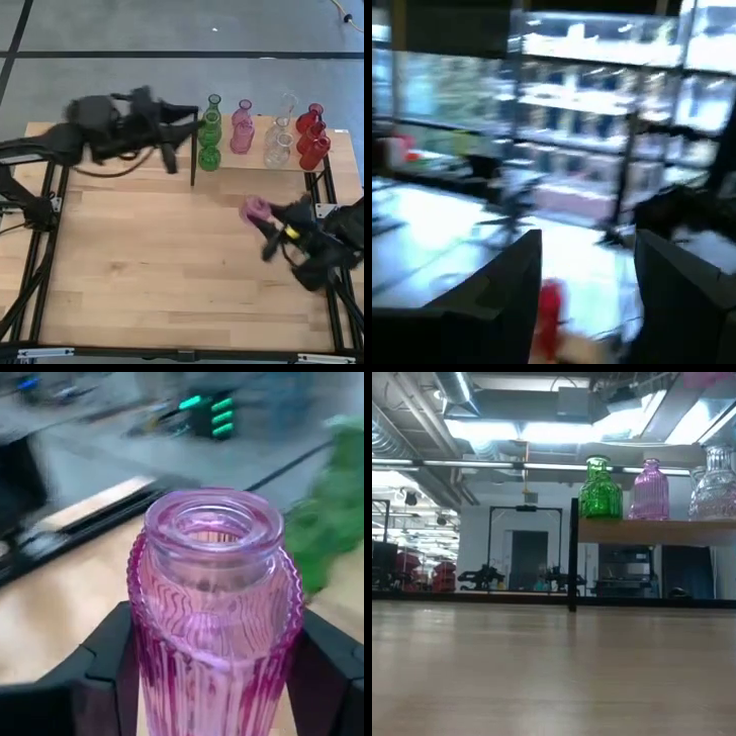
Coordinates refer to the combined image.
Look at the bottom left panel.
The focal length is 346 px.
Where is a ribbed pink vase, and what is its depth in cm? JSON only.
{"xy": [213, 621], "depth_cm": 8.3}
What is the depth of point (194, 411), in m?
3.691
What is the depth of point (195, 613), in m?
0.084
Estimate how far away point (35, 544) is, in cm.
72.1
